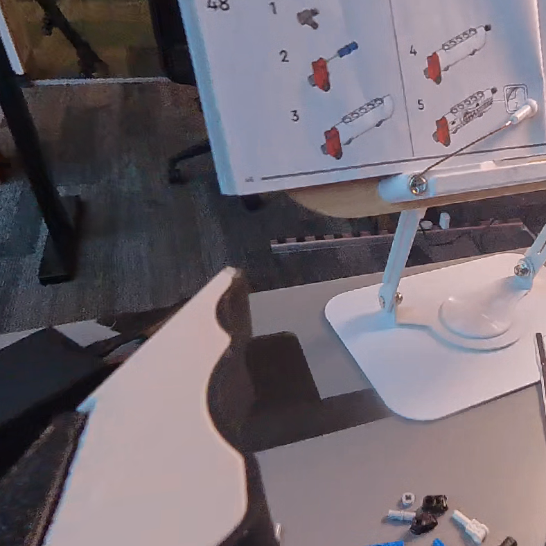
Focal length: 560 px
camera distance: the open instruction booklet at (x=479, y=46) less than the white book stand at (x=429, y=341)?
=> yes
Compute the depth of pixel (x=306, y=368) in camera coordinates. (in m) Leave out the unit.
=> 0.43
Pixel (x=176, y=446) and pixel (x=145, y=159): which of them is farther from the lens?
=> pixel (x=145, y=159)
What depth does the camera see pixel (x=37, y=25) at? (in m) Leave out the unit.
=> 4.25
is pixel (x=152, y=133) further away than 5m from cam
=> no
